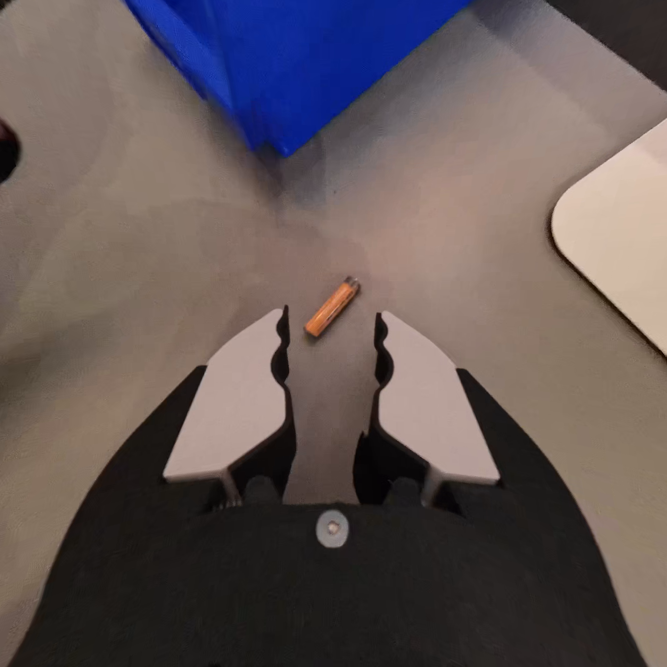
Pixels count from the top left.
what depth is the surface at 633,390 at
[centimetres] 14.1 centimetres.
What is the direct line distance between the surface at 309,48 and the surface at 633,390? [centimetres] 24.0 centimetres.
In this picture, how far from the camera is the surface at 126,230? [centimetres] 21.4 centimetres.
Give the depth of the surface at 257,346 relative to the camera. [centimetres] 10.1 centimetres.
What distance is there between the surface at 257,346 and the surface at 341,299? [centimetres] 7.8 centimetres.
